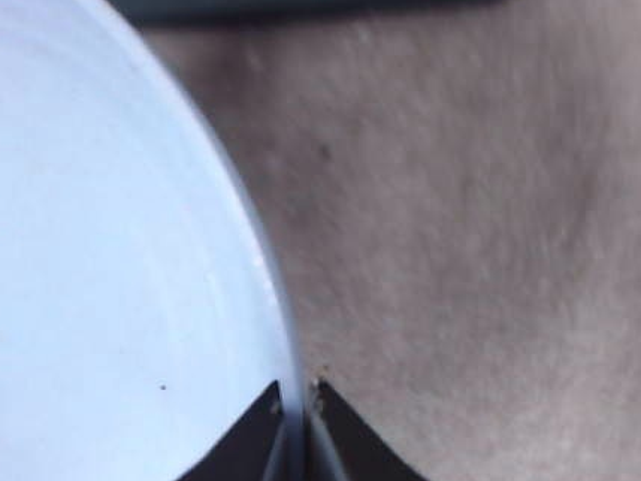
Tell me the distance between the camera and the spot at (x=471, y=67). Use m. Approximately 0.25 m.
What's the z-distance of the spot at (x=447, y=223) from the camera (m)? Close to 0.25 m.
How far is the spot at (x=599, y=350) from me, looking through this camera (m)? Roughly 0.23 m.
